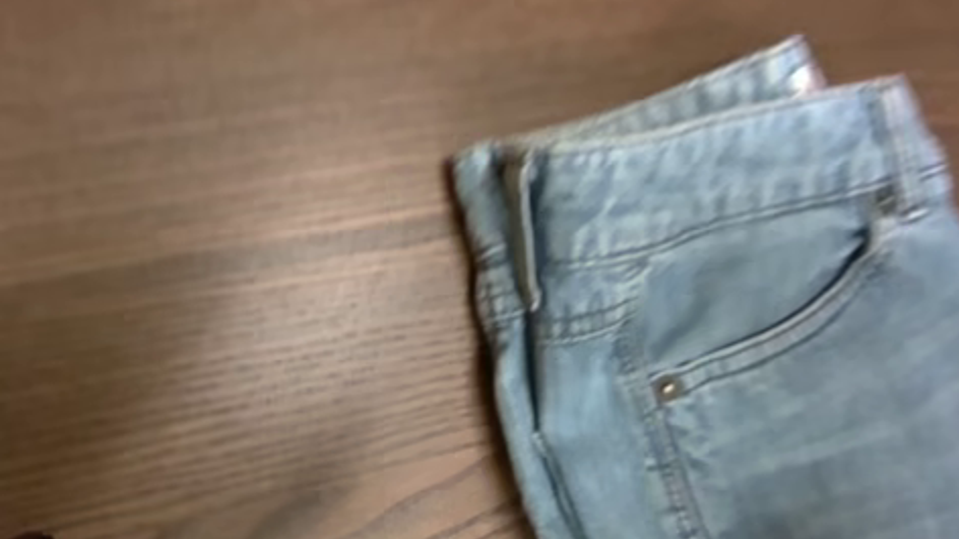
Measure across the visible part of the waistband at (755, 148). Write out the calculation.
Physical span ≈ 17.4 cm
Endpoints: (467, 223), (918, 107)
Span in pixels = √((918 - 467)² + (223 - 107)²) = 466 px
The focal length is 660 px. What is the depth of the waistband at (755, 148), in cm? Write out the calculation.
Depth = focal length × physical span / span in pixels = 660 × 17.4 / 466 = 24.6 cm
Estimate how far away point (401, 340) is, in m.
0.249
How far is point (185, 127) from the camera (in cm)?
23.1
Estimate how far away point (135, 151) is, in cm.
22.6
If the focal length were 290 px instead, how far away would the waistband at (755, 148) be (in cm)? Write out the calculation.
Depth = focal length × physical span / span in pixels = 290 × 17.4 / 466 = 10.8 cm
